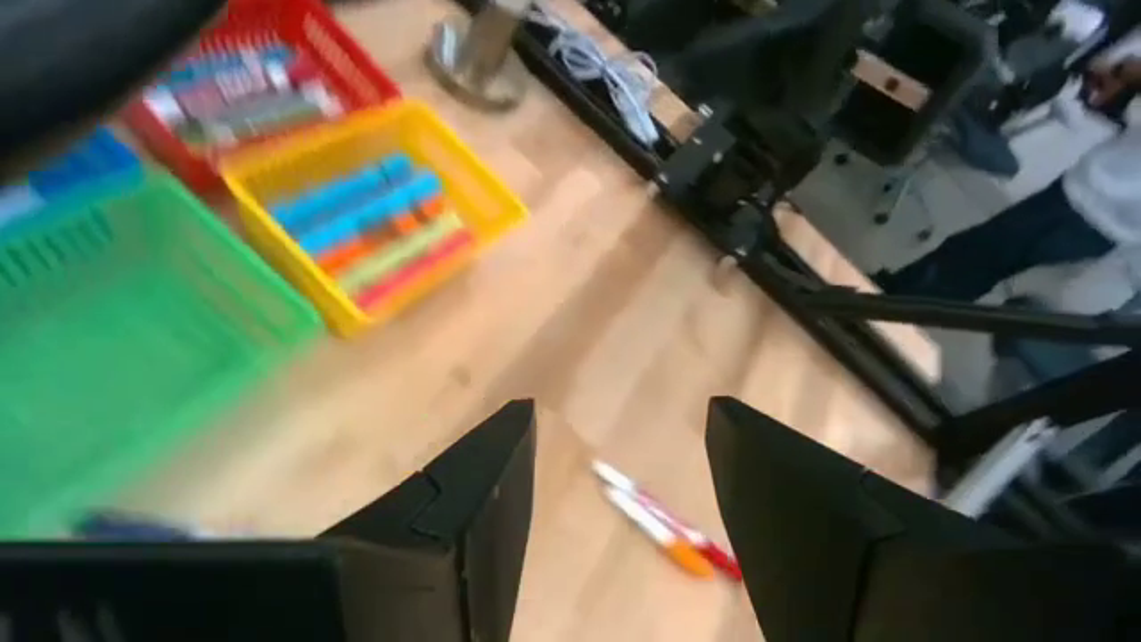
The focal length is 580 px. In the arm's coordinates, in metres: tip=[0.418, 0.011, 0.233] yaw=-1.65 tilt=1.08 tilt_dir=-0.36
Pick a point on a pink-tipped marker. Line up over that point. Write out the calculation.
Pink-tipped marker: at (715, 553)
Where the gripper would land: (368, 638)
Offset right in the picture ≈ 0.218 m
Offset up in the picture ≈ 0.067 m
Picture right, in the arm's axes = (cos(yaw), sin(yaw)) = (cos(-1.65), sin(-1.65)) = (-0.079, -0.997)
Picture up, in the arm's axes = (-sin(yaw), cos(yaw)) = (0.997, -0.079)
Move = offset right × picture right + offset up × picture up = 0.218 × (-0.079, -0.997) + 0.067 × (0.997, -0.079) = (0.050, -0.223) m
Goal = tip + move = (0.418, 0.011) + (0.050, -0.223) = (0.468, -0.212) m
Distance to move = √(0.050² + (-0.223)²) = 0.229 m
Lined up already (within 0.02 m)? 0.229 ≥ 0.02, so no
